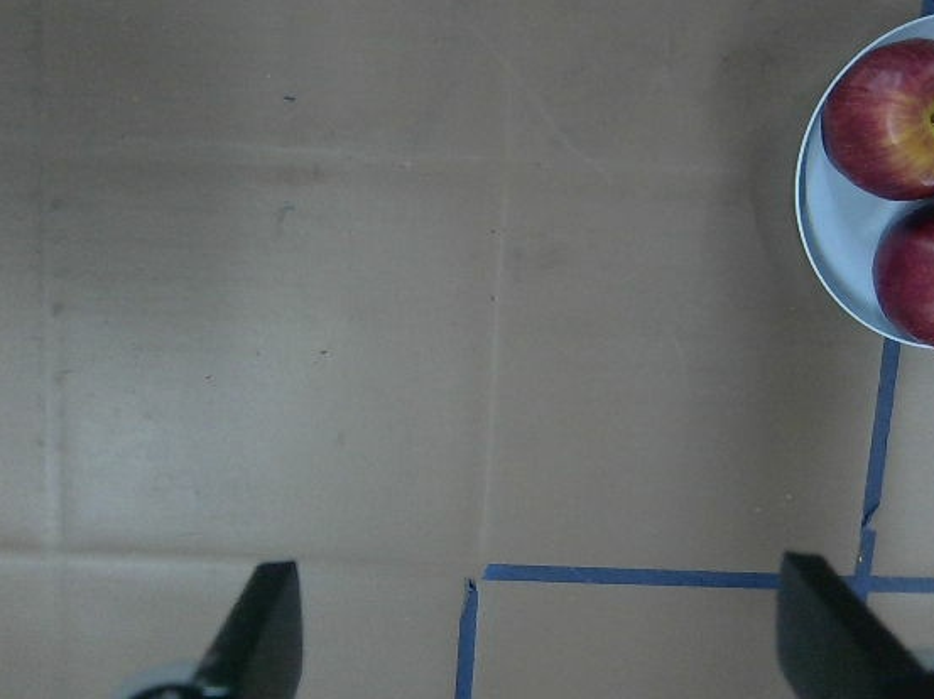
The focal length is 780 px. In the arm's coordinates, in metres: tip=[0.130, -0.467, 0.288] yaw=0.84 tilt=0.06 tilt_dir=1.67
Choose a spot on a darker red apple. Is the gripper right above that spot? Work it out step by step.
Darker red apple: at (909, 117)
Where the gripper would land: (482, 368)
Error right in the image ~ 0.199 m
Error up in the image ~ 0.124 m
Image right, in the arm's axes = (cos(yaw), sin(yaw)) = (cos(0.84), sin(0.84)) = (0.667, 0.745)
Image up, in the arm's axes = (-sin(yaw), cos(yaw)) = (-0.745, 0.667)
Move = error right * image right + error up * image up = 0.199 * (0.667, 0.745) + 0.124 * (-0.745, 0.667) = (0.040, 0.231) m
Goal = tip + move = (0.130, -0.467) + (0.040, 0.231) = (0.170, -0.236) m
Distance to move = sqrt(0.040**2 + 0.231**2) = 0.234 m
Lined up (within 0.02 m)? 0.234 >= 0.02, so no
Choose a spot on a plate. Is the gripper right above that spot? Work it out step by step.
Plate: at (841, 218)
Where the gripper would land: (482, 368)
Error right in the image ~ 0.202 m
Error up in the image ~ 0.080 m
Image right, in the arm's axes = (cos(yaw), sin(yaw)) = (cos(0.84), sin(0.84)) = (0.667, 0.745)
Image up, in the arm's axes = (-sin(yaw), cos(yaw)) = (-0.745, 0.667)
Move = error right * image right + error up * image up = 0.202 * (0.667, 0.745) + 0.080 * (-0.745, 0.667) = (0.075, 0.204) m
Goal = tip + move = (0.130, -0.467) + (0.075, 0.204) = (0.205, -0.263) m
Distance to move = sqrt(0.075**2 + 0.204**2) = 0.217 m
Lined up (within 0.02 m)? 0.217 >= 0.02, so no
